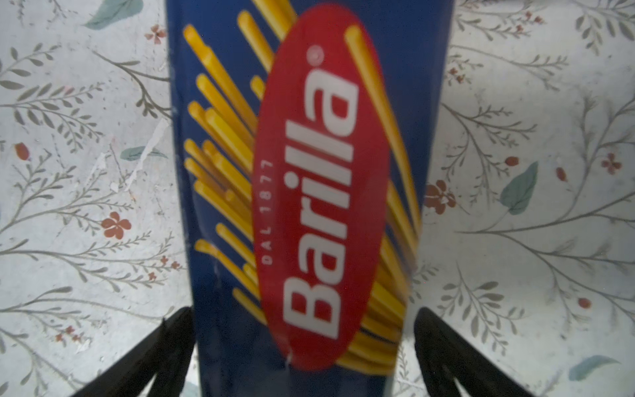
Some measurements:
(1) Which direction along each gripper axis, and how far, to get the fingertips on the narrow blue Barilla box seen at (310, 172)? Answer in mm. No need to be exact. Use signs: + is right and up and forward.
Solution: 2, 68, -12
